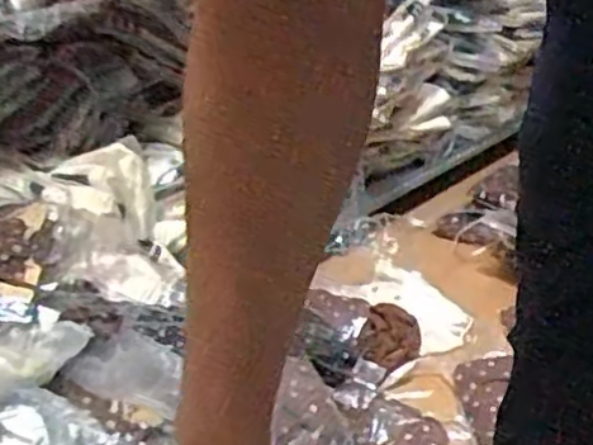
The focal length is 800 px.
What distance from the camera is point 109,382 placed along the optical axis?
0.770 m

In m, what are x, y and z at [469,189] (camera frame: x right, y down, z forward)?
(0.395, -0.074, 1.774)

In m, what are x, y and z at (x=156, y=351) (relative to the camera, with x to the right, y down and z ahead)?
(-0.129, 0.127, 0.798)

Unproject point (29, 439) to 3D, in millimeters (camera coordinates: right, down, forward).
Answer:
(-207, 175, 672)

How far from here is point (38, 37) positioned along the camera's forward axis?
155.7 cm

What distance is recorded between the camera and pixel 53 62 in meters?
1.528

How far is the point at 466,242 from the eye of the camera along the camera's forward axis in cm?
156.6

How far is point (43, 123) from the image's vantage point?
1482 mm

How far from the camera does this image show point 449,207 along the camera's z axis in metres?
1.759

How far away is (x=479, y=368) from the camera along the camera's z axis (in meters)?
1.104

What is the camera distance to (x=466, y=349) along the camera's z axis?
1201 mm

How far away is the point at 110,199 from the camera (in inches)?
47.44

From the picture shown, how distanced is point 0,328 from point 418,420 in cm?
49.2
